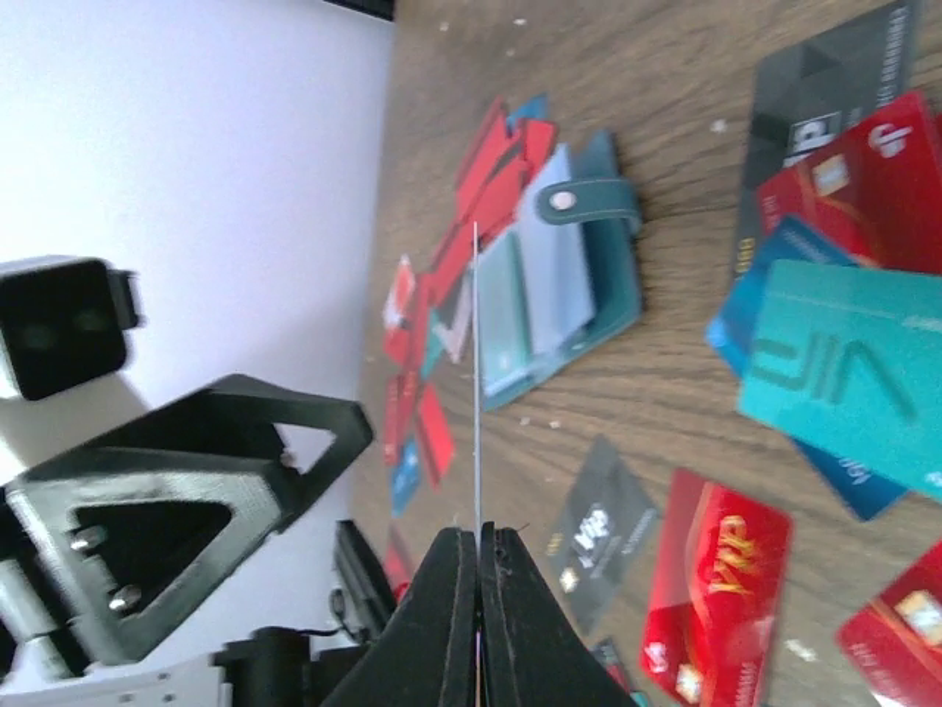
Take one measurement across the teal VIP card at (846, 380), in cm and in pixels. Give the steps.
True size ≈ 5.5 cm
Edge pixels: (839, 455), (859, 268)
Apparent size = √((859 - 839)² + (455 - 268)²) = 188 px
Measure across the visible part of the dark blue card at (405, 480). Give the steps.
True size ≈ 6.1 cm
Edge pixels: (405, 444), (405, 508)
Apparent size = 508 - 444 = 64 px
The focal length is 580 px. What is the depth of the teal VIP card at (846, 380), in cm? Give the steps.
Depth = focal length · true size / apparent size = 580 · 5.5 / 188 = 17.0 cm
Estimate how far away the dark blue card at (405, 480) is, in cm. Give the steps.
Depth = focal length · true size / apparent size = 580 · 6.1 / 64 = 55.3 cm
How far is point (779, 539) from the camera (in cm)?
18.4
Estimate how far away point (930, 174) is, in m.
0.151
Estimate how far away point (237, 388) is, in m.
0.218
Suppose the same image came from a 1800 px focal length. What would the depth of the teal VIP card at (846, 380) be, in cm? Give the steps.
Depth = focal length · true size / apparent size = 1800 · 5.5 / 188 = 52.7 cm
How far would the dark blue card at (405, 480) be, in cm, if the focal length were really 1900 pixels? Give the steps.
Depth = focal length · true size / apparent size = 1900 · 6.1 / 64 = 181.1 cm
